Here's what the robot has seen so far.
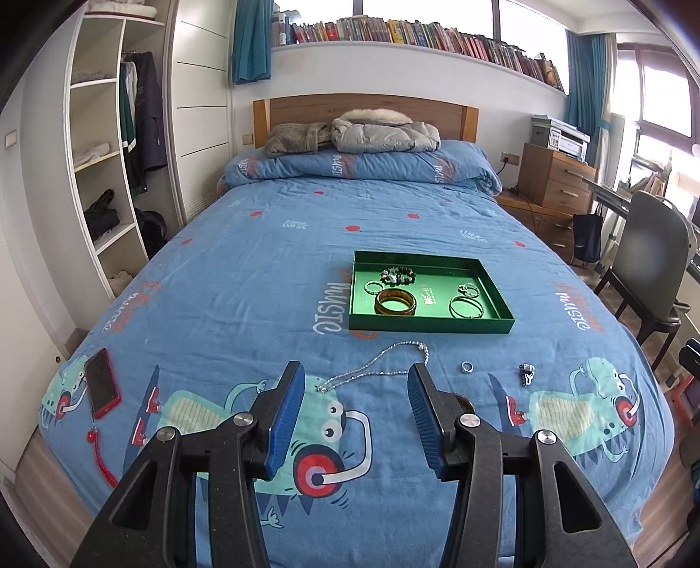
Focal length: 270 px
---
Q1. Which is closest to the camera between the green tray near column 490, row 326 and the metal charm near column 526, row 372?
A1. metal charm

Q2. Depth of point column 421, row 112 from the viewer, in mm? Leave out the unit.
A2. 1462

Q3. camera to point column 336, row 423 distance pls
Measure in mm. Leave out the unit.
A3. 322

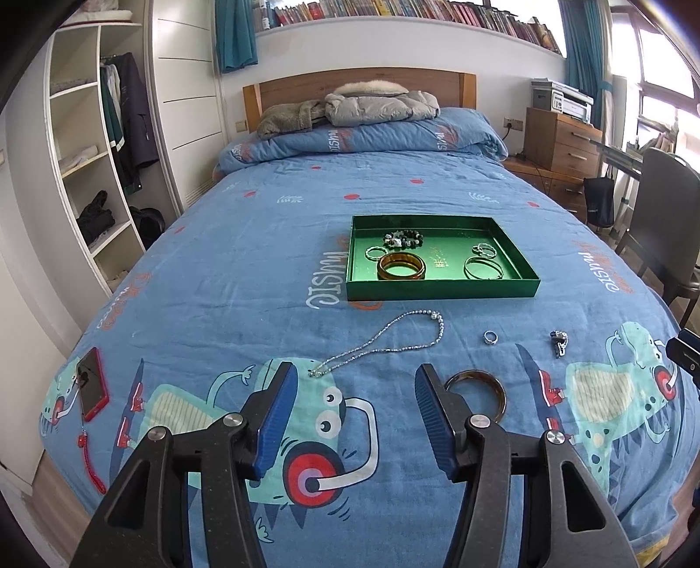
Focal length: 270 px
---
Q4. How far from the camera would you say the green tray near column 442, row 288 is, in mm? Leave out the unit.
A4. 362

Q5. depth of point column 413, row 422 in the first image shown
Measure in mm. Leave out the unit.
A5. 322

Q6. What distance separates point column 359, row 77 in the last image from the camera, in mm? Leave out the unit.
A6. 1294

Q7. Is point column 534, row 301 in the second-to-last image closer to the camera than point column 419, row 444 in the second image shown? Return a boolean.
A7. false

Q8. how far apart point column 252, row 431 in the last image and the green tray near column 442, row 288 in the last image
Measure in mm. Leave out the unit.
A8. 331

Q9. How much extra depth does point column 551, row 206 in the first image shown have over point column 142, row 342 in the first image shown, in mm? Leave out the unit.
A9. 1056

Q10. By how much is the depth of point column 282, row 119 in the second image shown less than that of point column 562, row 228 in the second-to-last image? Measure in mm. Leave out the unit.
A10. 417

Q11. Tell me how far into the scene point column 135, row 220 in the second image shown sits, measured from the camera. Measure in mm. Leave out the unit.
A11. 1022

